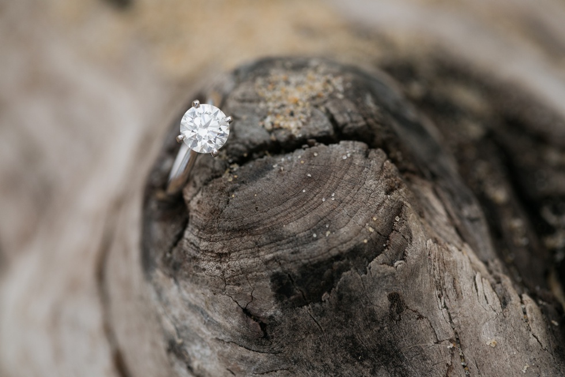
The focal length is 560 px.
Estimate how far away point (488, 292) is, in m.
0.074
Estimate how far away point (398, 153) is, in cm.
8.2
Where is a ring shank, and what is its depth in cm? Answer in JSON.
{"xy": [181, 169], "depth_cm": 8.0}
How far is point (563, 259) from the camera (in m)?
0.097
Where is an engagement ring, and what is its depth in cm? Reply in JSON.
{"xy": [198, 140], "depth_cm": 7.5}
